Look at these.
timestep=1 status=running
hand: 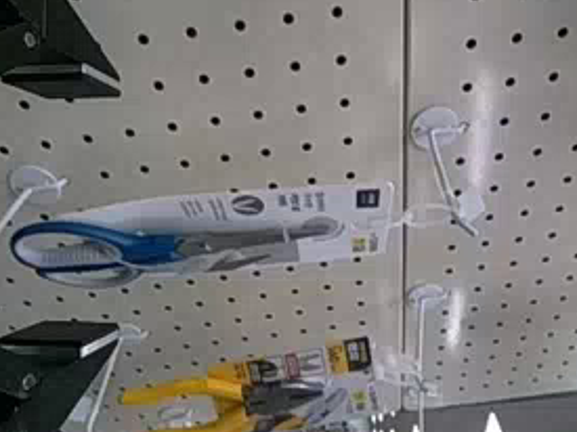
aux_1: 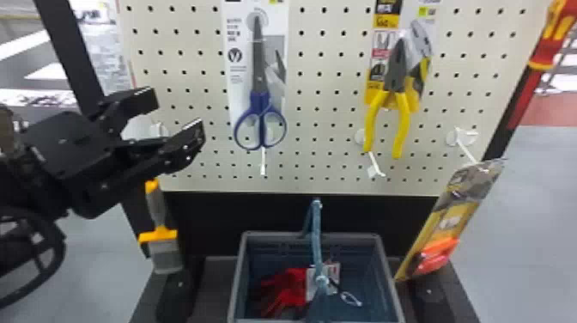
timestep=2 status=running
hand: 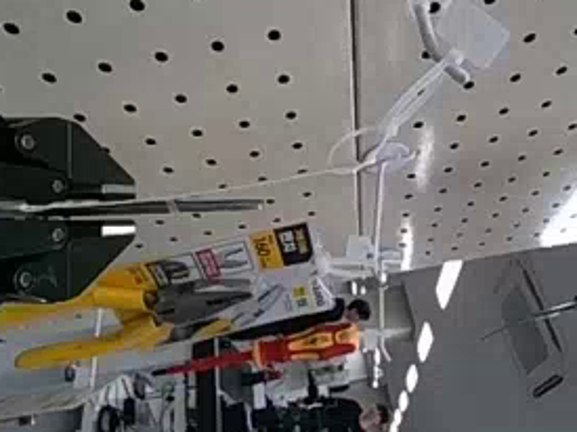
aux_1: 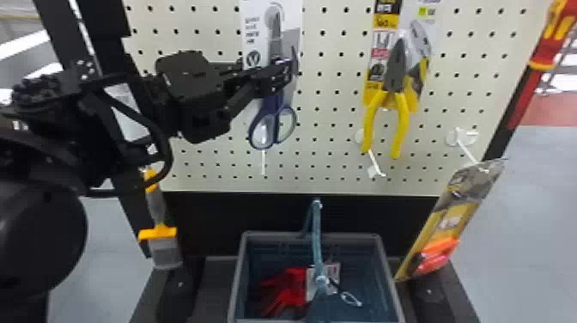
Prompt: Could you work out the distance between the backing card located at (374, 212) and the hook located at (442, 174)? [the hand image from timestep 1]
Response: 6.5 cm

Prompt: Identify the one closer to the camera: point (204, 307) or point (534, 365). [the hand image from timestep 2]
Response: point (204, 307)

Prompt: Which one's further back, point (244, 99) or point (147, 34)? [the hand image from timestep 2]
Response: point (244, 99)

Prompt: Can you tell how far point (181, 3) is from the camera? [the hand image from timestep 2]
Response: 20.8 cm

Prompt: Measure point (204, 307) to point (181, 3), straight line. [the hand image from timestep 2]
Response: 16.4 cm

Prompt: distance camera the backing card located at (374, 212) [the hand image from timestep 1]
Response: 24.3 cm

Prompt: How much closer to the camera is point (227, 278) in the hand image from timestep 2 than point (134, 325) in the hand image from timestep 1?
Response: 15.6 cm

